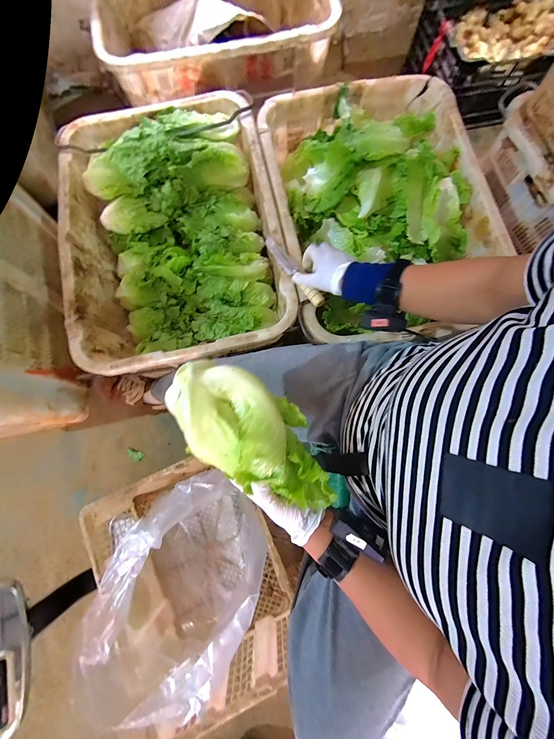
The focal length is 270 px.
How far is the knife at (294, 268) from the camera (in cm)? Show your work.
Edges: (266, 239), (321, 305)
True span across the line of sight ≈ 18.2 cm
Span in the image = √((321 − 266)² + (305 − 239)²) = 86 px
Depth = focal length × true span ÷ span in the image = 270 × 18.2 ÷ 86 = 57.1 cm
